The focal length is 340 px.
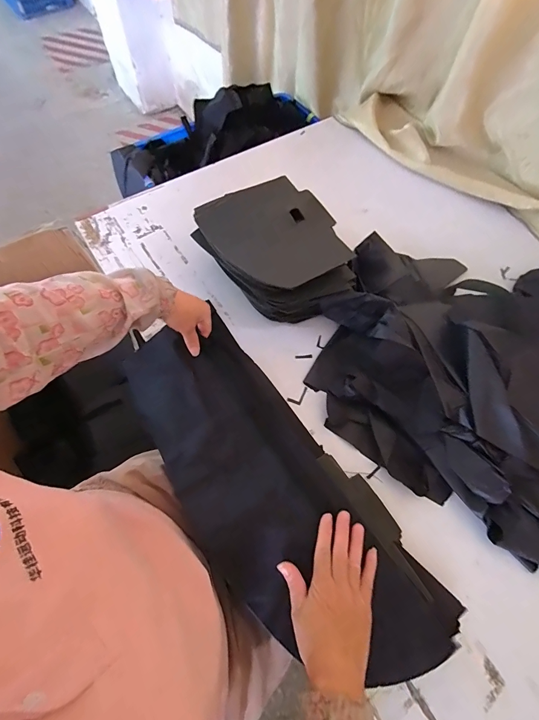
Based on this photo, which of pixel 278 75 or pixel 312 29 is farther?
pixel 278 75

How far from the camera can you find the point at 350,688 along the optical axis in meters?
0.332

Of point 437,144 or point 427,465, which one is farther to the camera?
point 437,144

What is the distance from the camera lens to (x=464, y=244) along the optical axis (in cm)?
71.8

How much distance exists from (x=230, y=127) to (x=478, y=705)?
1.312 metres

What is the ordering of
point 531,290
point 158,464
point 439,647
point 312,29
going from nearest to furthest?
1. point 439,647
2. point 158,464
3. point 531,290
4. point 312,29

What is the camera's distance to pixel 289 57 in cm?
107.4

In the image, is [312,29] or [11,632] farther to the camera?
[312,29]

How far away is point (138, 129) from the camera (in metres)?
1.945

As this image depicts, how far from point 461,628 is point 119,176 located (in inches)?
48.96

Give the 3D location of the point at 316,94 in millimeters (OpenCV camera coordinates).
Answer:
(144, -804, 1037)

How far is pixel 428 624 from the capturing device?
40.9 centimetres

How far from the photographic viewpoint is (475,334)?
1.651 feet

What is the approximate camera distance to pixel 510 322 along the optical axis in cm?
54.8

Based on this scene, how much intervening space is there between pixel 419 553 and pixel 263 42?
161.6cm

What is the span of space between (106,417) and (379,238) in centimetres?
90.4

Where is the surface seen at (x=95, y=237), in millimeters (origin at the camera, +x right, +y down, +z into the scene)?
(-345, -243, 679)

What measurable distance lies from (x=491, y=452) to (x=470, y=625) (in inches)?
8.54

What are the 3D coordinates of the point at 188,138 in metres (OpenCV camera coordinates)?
(-0.242, -0.662, 1.026)

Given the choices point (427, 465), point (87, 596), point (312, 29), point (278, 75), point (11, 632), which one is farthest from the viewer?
point (278, 75)

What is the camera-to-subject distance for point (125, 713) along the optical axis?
200 mm

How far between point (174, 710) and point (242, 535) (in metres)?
0.238

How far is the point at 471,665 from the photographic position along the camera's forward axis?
0.417m
